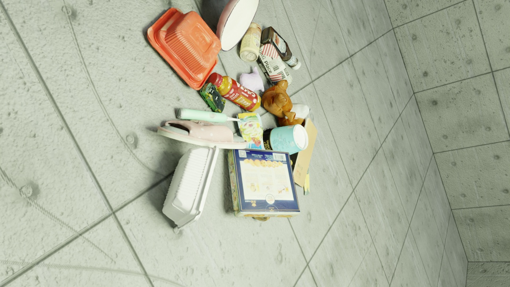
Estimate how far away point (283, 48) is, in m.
1.27
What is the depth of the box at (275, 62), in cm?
119.1
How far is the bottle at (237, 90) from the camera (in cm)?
102.4
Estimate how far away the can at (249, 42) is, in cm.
113.4
